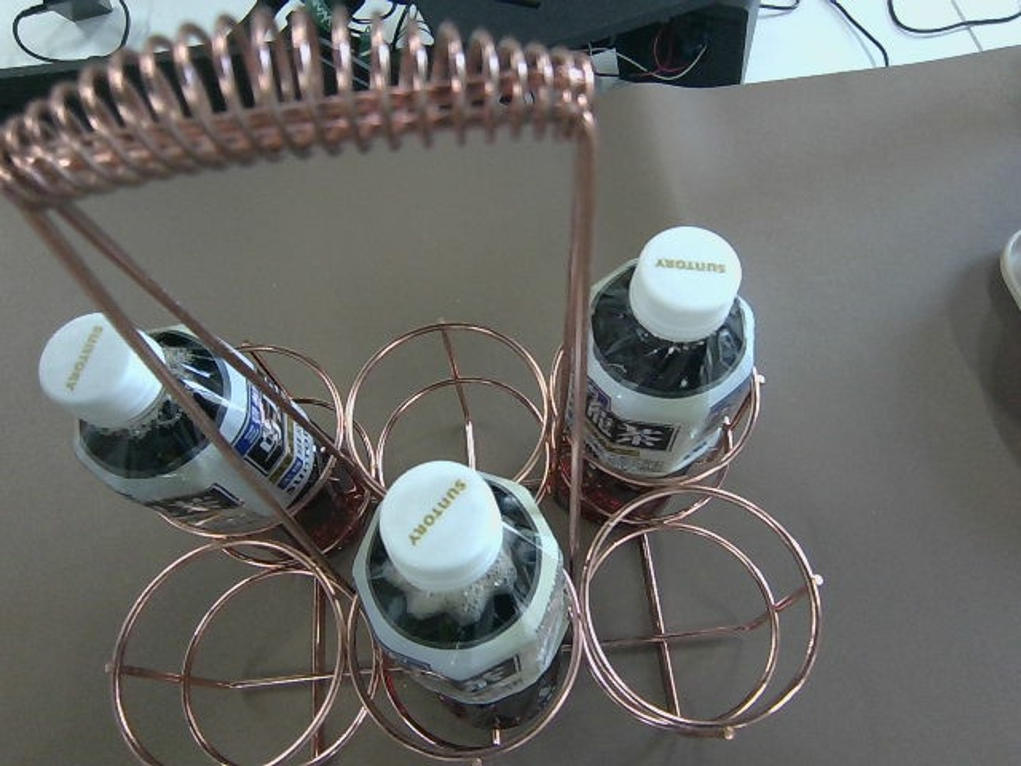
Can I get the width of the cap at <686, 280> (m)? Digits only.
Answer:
0.029
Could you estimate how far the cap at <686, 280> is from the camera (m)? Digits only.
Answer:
0.219
